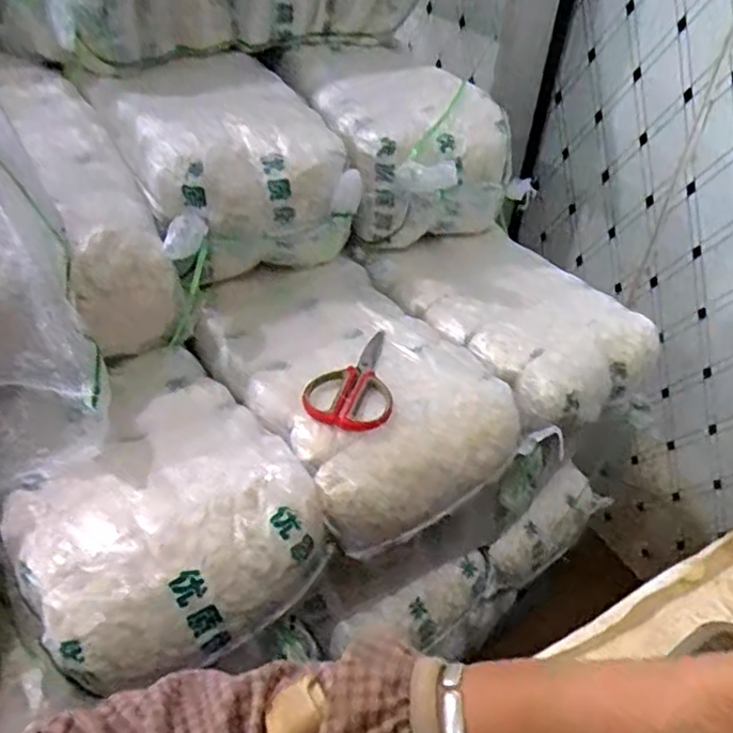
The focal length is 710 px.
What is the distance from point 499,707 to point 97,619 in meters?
0.46

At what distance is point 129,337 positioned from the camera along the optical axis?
34.06 inches

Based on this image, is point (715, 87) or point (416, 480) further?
point (715, 87)

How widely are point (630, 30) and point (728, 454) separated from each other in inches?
30.65

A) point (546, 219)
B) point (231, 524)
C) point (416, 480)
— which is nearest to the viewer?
point (231, 524)

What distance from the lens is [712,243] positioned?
3.982 ft

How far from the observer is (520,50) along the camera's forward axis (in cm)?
131.8

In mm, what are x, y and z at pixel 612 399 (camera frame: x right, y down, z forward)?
(339, 45, 970)

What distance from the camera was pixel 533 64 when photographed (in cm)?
134.5

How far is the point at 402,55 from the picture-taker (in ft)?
4.10

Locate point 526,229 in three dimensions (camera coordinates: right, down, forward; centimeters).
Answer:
(36.1, -31.0, 159.4)

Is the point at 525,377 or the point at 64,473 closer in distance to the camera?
the point at 64,473

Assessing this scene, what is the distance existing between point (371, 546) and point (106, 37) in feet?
2.51

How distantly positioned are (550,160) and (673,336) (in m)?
0.44

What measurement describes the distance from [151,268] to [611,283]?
0.96 meters

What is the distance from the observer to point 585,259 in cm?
146.9

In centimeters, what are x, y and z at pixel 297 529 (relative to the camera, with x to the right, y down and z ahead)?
(-6.7, 15.7, 68.1)

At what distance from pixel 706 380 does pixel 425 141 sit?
2.351 ft

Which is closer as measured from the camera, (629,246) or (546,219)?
(629,246)

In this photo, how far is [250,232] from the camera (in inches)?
37.31

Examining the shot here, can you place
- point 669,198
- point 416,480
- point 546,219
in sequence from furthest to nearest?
point 546,219 > point 669,198 > point 416,480

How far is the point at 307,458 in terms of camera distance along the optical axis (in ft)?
2.40

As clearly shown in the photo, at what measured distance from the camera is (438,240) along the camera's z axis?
3.609 ft
